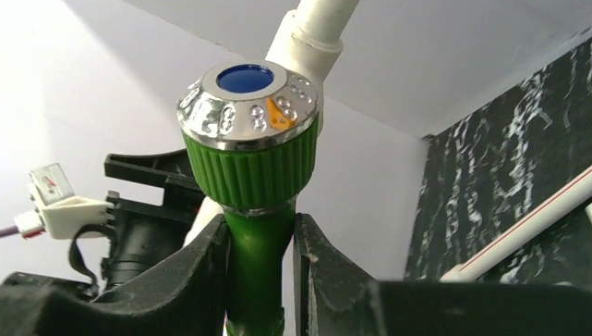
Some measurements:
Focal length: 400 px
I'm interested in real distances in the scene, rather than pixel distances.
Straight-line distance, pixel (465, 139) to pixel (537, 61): 18 centimetres.
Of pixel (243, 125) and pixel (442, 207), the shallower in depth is pixel (243, 125).
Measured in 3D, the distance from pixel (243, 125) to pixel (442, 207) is 69 centimetres.
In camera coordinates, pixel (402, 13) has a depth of 65 centimetres.
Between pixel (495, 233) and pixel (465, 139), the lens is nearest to pixel (495, 233).
